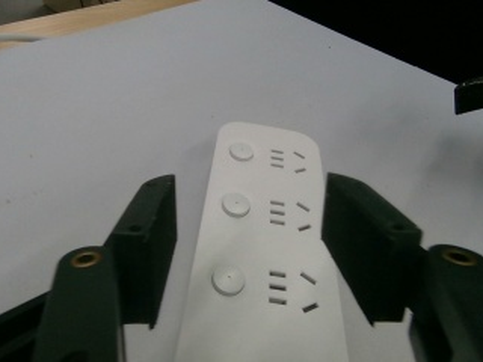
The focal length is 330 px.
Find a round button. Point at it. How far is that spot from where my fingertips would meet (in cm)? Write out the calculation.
Where the fingertips would meet: pixel (245, 202), depth ≈ 11.4 cm
Round button: pixel (230, 281), depth ≈ 14.1 cm
Ahead = object depth - fingertip depth = 14.1 - 11.4 = 2.7 cm
Right of the fingertips ≈ -0.4 cm
Down from the fingertips ≈ 3.6 cm
Total distance = √(ahead² + right² + down²) = √(2.7² + (-0.4)² + 3.6²) = 4.5 cm
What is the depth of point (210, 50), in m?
0.347
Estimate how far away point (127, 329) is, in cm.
15.3
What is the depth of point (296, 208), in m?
0.175
